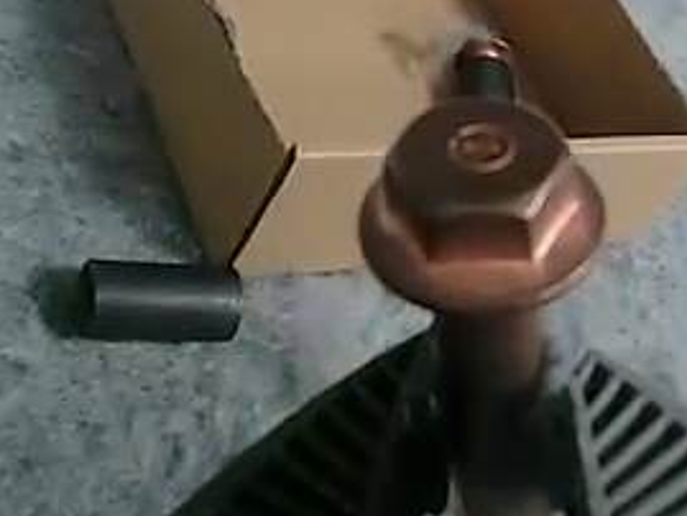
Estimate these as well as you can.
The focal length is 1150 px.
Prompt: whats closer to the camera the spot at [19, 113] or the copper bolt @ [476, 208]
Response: copper bolt @ [476, 208]

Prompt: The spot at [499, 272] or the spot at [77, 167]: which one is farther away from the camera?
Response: spot at [77, 167]

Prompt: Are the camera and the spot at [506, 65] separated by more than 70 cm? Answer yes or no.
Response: No.

